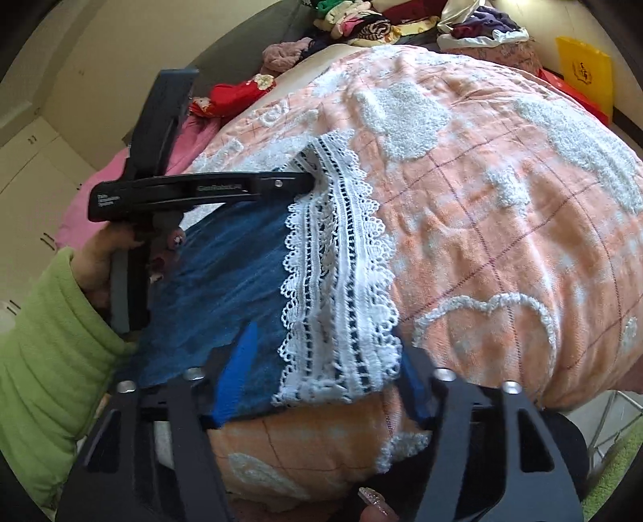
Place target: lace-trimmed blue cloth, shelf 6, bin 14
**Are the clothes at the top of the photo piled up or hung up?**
Piled up

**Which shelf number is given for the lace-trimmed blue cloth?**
The cloth should go on shelf 6.

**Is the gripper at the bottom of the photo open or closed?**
The gripper is open.

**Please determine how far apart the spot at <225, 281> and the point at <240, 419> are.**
Around 10.9 centimetres.

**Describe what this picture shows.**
A gripper is near a dark blue cloth with white lace trim on a peach patterned blanket, while a person in a green fleece sleeve holds another black gripper device, with a pile of clothes in the background.

